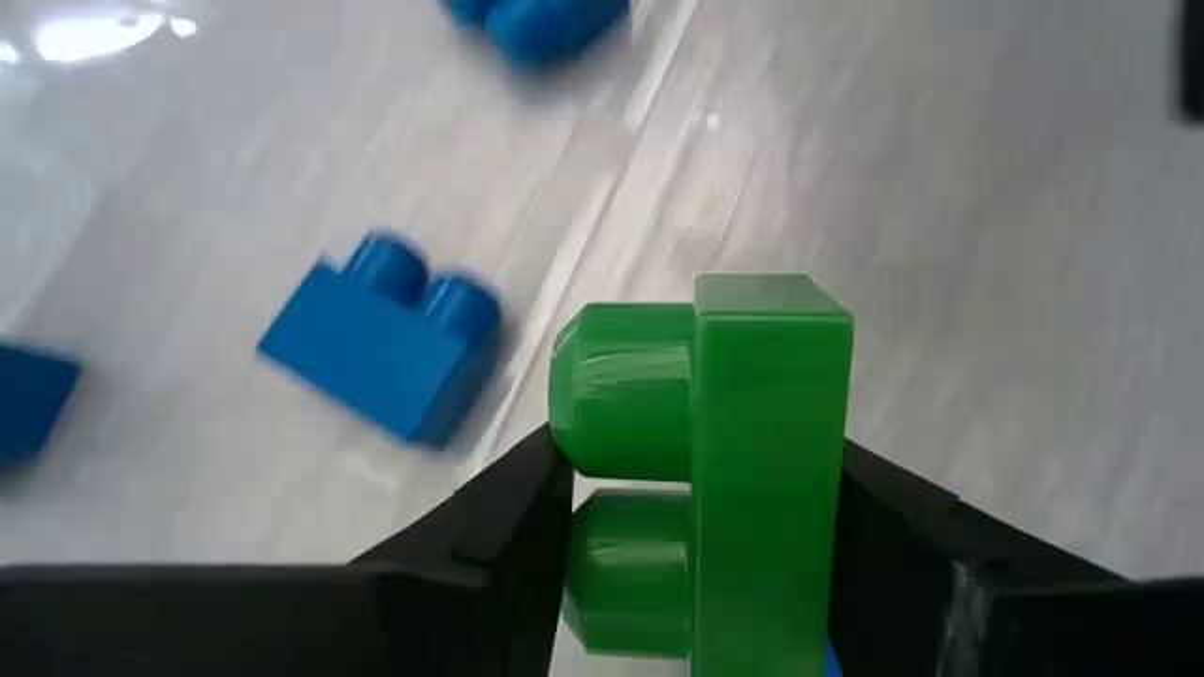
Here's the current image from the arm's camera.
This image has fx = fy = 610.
Question: For a time-of-flight sensor at the lens, would the green block @ column 700, row 388 or the blue block @ column 382, row 335 return its echo later? Answer the green block @ column 700, row 388 or the blue block @ column 382, row 335.
Answer: The blue block.

Question: If a function returns true when its first argument is nearer the camera, does `check(the blue block @ column 382, row 335, the green block @ column 700, row 388)` return true?
Answer: No.

Question: If the image centre were the origin and the x-axis pointed right, would the blue block @ column 382, row 335's x value be positive or negative?
Answer: Negative.

Question: In this frame rotated by 180 degrees, is the blue block @ column 382, row 335 to the right or left of the green block @ column 700, row 388?
Answer: Right.

